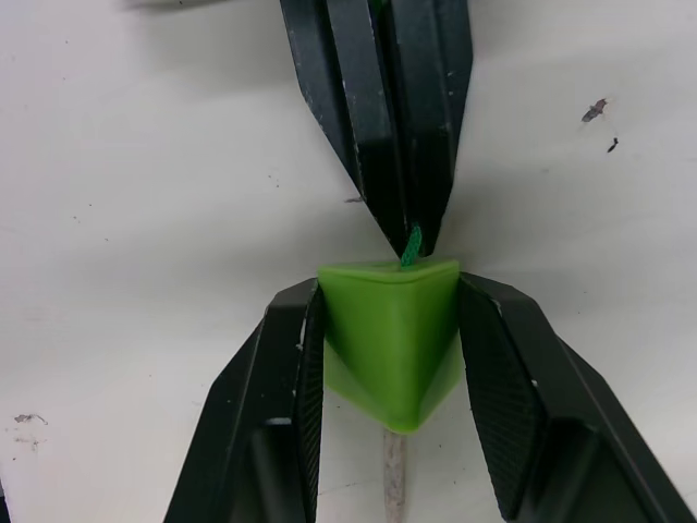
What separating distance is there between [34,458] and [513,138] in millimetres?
140

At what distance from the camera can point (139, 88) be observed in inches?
4.15

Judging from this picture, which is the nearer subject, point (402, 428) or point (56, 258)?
point (402, 428)

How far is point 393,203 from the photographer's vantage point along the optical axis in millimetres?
90

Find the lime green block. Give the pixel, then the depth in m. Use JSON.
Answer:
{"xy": [390, 333], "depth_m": 0.078}

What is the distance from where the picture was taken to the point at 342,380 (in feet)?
0.31

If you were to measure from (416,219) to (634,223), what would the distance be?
0.05 m

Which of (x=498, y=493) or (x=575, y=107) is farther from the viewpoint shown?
(x=575, y=107)

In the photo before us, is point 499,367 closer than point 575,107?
Yes

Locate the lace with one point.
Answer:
(411, 246)

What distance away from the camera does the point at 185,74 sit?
10.5cm

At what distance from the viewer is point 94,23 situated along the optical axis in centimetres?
10.8

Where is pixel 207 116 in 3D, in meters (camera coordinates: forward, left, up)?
(0.104, 0.035, 0.035)

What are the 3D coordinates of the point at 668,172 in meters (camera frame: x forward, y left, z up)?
(0.101, -0.076, 0.020)

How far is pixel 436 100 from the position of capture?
0.08 m

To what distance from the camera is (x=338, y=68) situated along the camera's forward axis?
3.12 inches

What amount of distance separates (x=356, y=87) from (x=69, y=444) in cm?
10.7

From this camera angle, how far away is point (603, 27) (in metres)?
0.10

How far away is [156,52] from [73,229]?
4.9 cm
